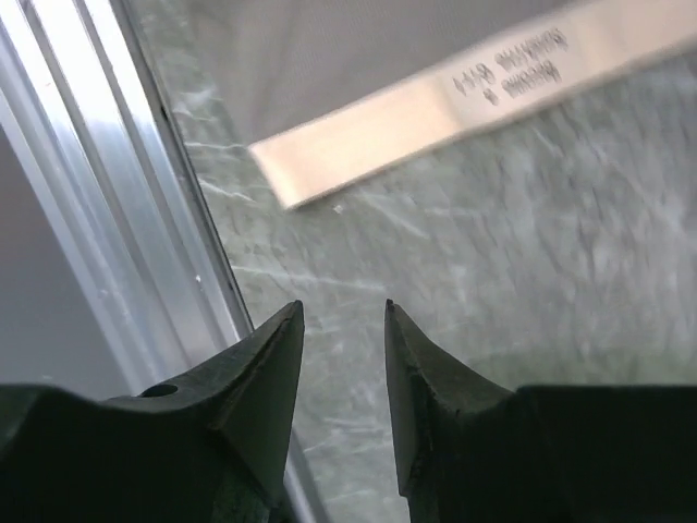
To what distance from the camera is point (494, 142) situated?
8.74 inches

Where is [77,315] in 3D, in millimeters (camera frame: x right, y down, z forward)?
(-183, 37, 278)

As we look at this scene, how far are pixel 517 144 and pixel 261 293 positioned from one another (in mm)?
168

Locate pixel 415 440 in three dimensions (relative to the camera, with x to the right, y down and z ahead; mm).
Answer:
(10, 30, 71)

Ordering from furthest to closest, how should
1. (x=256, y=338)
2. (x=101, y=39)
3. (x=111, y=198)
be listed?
(x=111, y=198) → (x=101, y=39) → (x=256, y=338)

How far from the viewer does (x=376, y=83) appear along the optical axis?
0.714ft

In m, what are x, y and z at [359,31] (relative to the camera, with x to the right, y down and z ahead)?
(0.002, -0.113, 0.211)

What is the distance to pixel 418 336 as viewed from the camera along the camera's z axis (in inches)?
4.36

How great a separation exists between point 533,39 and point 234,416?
0.216 meters

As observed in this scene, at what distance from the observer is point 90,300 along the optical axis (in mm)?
272

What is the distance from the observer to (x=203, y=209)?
249 millimetres

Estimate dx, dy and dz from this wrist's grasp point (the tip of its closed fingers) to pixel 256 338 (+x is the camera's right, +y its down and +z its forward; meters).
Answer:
(-0.020, 0.002, -0.040)

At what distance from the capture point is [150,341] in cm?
27.9

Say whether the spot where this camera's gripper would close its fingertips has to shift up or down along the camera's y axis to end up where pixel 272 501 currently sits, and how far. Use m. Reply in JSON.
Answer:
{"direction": "down", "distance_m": 0.040}

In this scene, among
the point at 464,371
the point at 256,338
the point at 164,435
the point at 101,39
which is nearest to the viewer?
the point at 164,435

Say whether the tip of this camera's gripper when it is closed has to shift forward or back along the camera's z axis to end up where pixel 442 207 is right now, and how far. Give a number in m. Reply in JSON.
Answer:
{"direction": "forward", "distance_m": 0.086}

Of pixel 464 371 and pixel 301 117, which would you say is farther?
pixel 301 117

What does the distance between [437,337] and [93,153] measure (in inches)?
8.97

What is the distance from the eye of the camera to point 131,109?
0.234m

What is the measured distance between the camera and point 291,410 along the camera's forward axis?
13.1 centimetres

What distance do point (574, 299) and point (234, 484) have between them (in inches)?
8.92

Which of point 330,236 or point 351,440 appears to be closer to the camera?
point 330,236

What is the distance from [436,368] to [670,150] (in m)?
0.207

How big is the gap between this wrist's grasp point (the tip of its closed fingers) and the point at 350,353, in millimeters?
127

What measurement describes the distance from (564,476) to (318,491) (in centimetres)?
32.0

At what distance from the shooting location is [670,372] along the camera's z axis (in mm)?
254

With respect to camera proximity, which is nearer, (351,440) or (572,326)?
(572,326)
